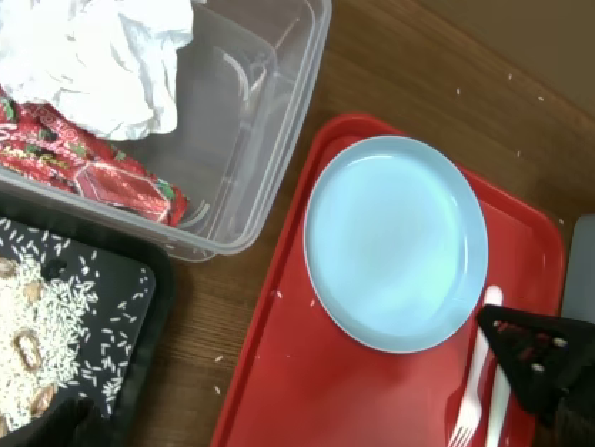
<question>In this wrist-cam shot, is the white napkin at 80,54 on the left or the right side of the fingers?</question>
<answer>left</answer>
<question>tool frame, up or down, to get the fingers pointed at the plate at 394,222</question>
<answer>down</answer>
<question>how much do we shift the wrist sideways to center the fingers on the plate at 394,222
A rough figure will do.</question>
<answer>right by 6 centimetres</answer>
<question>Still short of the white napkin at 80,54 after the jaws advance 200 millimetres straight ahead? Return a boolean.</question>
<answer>true</answer>
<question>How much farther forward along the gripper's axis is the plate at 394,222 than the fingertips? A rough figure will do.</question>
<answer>around 31 centimetres</answer>
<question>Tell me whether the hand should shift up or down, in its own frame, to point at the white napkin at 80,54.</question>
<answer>up</answer>
